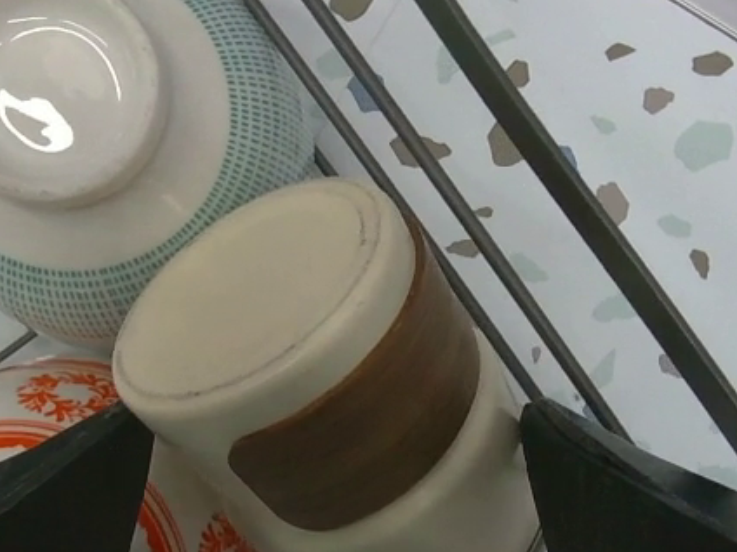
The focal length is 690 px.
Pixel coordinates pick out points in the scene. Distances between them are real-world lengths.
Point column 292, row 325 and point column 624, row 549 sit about 6 centimeters from each other.
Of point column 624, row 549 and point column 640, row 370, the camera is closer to point column 624, row 549.
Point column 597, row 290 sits 23 centimeters from the camera.
